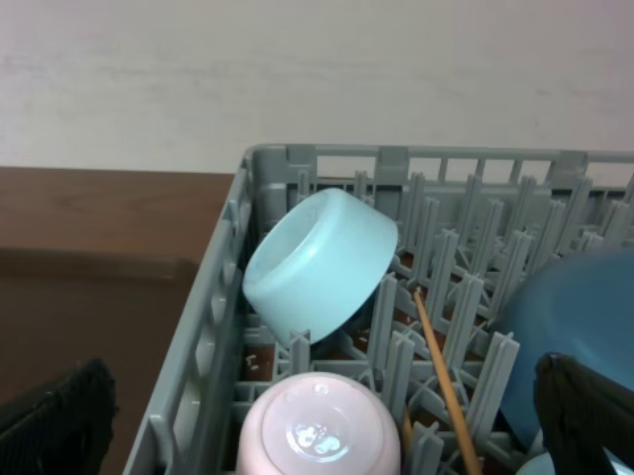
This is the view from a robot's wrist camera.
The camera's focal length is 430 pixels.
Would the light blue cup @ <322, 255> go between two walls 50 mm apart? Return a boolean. False
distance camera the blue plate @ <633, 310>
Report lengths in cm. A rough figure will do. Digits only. 23
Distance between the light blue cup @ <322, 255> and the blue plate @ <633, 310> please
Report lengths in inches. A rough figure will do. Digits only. 7
